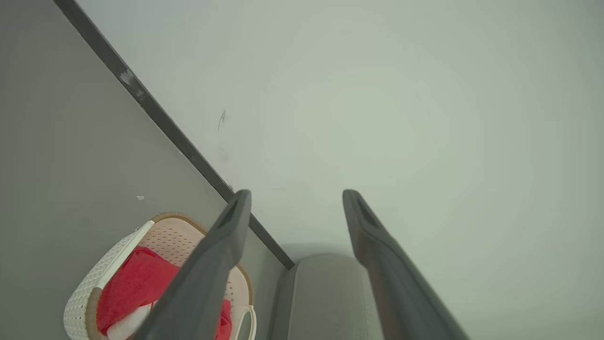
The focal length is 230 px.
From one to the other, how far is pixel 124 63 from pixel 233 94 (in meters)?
0.268

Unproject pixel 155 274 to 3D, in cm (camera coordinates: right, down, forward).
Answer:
(-24.2, 17.4, 38.0)

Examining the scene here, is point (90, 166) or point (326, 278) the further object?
point (326, 278)

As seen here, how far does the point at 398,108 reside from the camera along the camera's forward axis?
51.7cm

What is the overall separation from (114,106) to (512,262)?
1252 millimetres

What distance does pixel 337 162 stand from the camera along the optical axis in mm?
620

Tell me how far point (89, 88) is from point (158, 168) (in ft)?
0.721

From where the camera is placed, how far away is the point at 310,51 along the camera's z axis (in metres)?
0.470

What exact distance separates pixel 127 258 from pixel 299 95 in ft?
1.490

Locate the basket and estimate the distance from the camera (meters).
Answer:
[87, 289], 0.276 meters

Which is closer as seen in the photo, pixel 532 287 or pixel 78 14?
pixel 78 14

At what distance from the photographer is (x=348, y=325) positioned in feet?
1.890

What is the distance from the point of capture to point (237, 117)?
578mm

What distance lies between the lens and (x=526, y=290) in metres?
0.841

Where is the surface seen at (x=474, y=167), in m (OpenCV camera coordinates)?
(0.437, -0.007, 0.576)

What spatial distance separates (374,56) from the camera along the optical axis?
461mm

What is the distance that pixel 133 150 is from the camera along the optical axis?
52.5 cm
